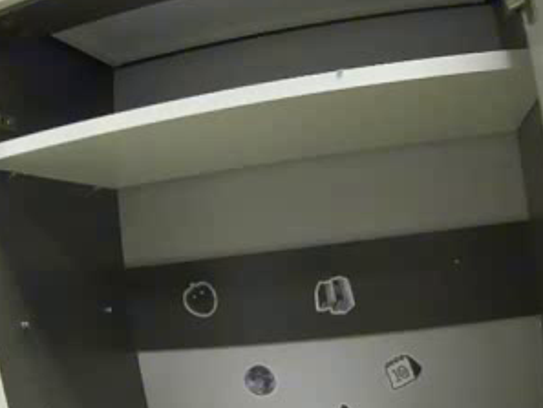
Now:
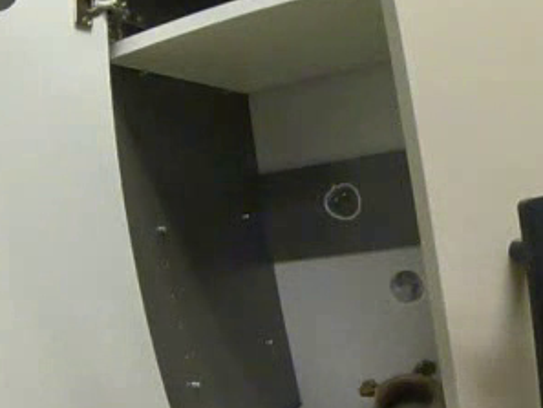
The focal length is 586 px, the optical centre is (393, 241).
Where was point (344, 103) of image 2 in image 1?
[207, 206]
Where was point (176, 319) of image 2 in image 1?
[37, 405]
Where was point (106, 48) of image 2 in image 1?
out of view
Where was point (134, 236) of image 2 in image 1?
out of view
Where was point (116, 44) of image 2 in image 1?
out of view
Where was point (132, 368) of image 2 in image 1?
out of view
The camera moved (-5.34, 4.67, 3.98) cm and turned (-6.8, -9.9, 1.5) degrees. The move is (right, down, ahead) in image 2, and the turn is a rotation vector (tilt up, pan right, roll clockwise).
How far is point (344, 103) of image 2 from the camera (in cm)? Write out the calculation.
Match in image 1: (207, 206)
Lens distortion: too large to triangulate
Estimated depth ~ 66.6 cm
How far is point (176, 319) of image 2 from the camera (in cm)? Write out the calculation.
Match in image 1: (37, 405)
Lens distortion: too large to triangulate
Estimated depth ~ 48.8 cm
